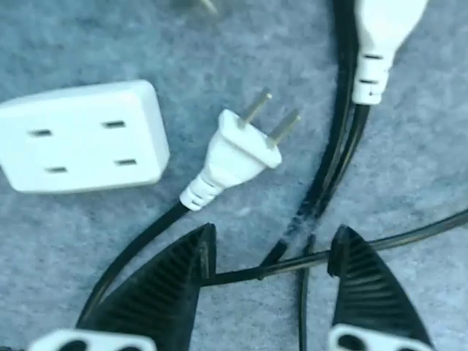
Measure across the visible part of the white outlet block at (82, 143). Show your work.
Real span: about 3.3 cm
Endpoints: (76, 87), (88, 190)
Apparent span = sqrt((88 - 76)^2 + (190 - 87)^2) = 104 px
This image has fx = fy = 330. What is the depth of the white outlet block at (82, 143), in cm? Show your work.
Distance from the camera = focal length * real span / apparent span = 330 * 3.3 / 104 = 10.5 cm
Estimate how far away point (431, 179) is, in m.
0.13
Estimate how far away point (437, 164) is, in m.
0.12
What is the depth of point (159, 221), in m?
0.13
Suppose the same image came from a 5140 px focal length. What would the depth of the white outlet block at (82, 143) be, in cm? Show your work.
Distance from the camera = focal length * real span / apparent span = 5140 * 3.3 / 104 = 163.1 cm
